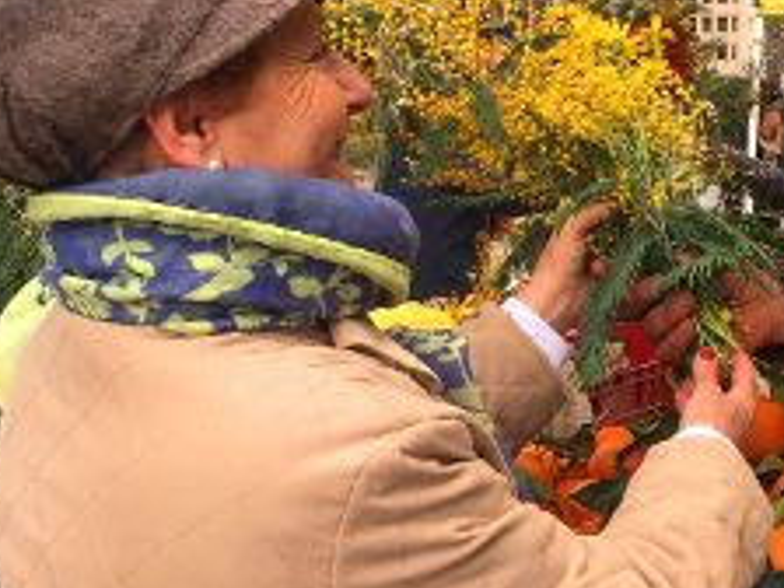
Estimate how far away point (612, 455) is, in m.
2.262
